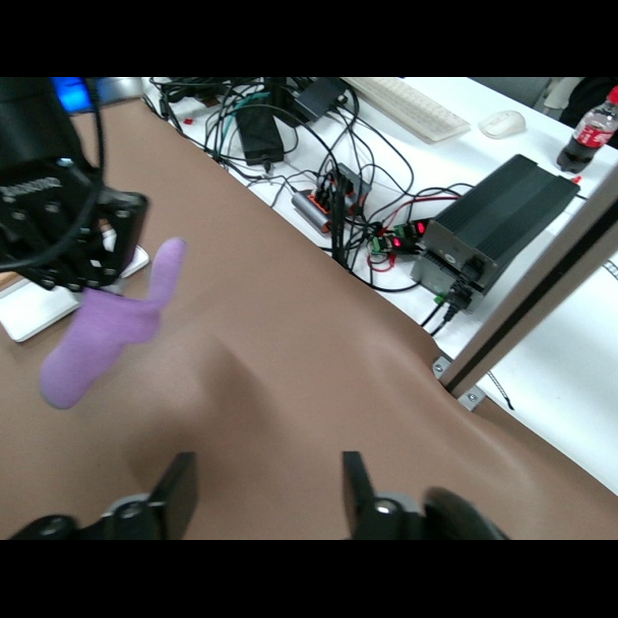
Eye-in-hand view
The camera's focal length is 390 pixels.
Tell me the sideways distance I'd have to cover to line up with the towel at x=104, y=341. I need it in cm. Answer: Left 14.7 centimeters.
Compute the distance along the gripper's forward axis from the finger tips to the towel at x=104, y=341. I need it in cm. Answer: About 16.8 centimeters.
